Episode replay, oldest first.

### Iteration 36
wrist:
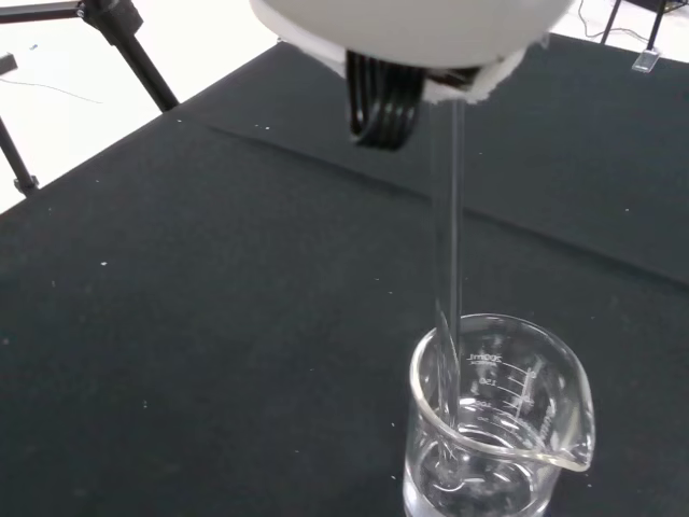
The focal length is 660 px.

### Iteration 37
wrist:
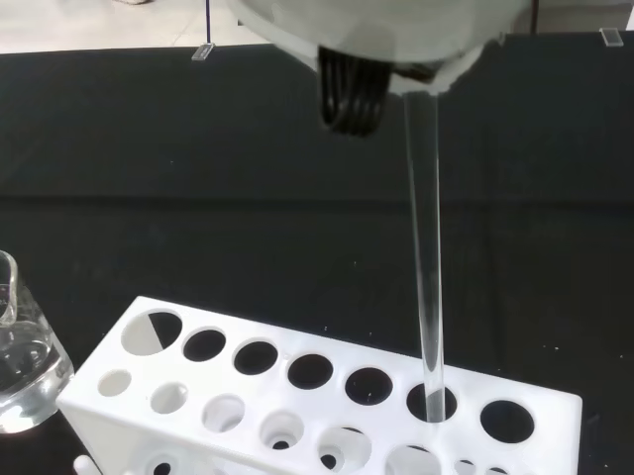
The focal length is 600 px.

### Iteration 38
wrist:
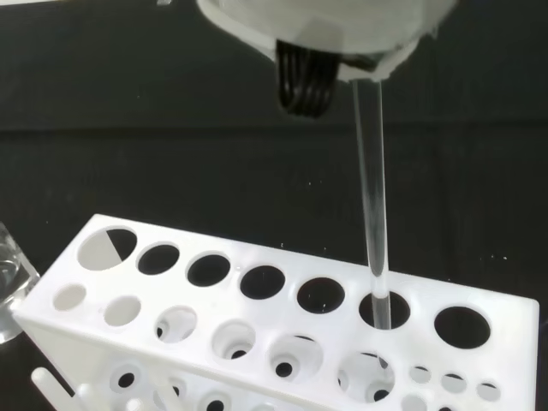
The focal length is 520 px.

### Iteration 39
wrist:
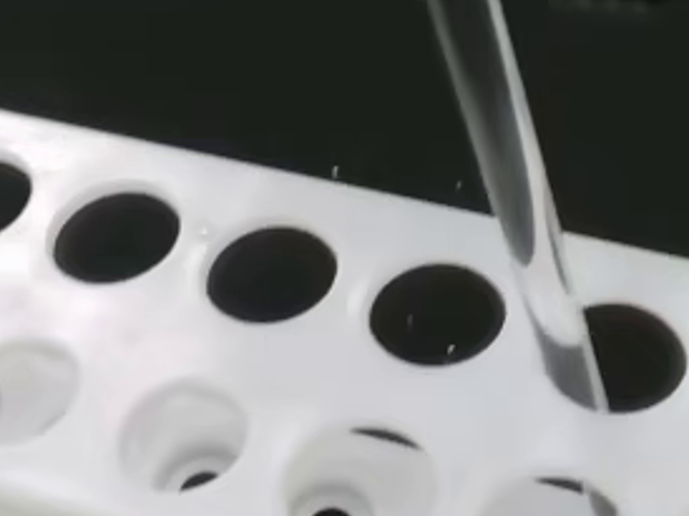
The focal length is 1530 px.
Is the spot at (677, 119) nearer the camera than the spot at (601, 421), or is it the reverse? the spot at (601, 421)
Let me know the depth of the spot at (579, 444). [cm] 22.2 cm
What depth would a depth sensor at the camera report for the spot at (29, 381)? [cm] 24.9 cm
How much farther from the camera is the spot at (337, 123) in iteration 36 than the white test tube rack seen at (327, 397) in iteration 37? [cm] 31.6 cm
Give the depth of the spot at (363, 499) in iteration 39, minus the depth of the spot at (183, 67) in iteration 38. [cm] -28.3 cm
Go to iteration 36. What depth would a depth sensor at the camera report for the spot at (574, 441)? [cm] 24.9 cm
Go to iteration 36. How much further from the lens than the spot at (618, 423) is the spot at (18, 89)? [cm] 174.4 cm
